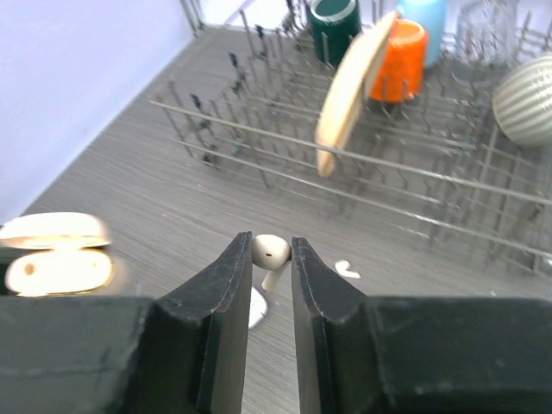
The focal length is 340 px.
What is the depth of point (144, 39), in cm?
77.8
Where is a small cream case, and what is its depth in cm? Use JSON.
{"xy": [67, 260], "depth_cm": 17.2}
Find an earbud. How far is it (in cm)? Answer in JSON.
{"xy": [271, 249], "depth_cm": 14.5}
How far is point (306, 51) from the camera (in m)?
0.665
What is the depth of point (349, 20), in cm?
53.2
